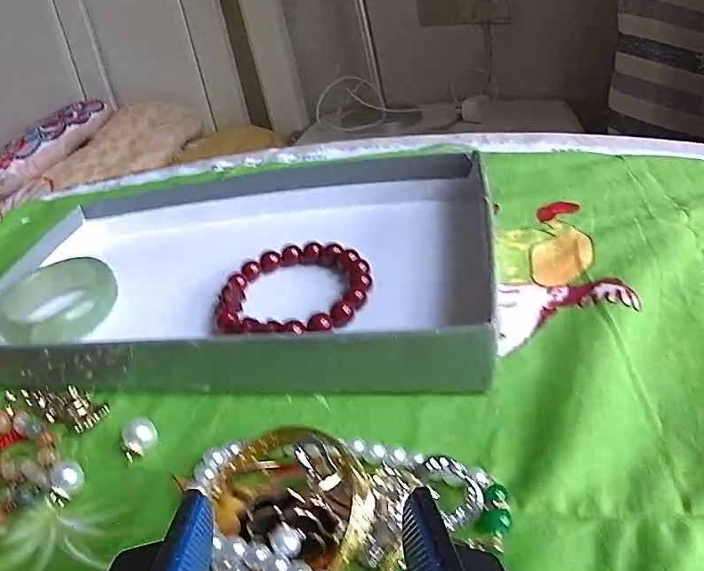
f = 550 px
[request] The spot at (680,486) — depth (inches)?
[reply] Estimated at 5.8 in.
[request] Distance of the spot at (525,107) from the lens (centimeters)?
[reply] About 96.4 cm from the camera.
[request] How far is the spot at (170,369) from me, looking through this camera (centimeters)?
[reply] That's 21.8 cm.
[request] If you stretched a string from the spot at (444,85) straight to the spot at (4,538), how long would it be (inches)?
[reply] Looks like 41.9 in.
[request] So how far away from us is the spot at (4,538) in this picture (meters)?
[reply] The depth is 0.169 m.
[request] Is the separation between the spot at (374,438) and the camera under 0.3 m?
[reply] Yes
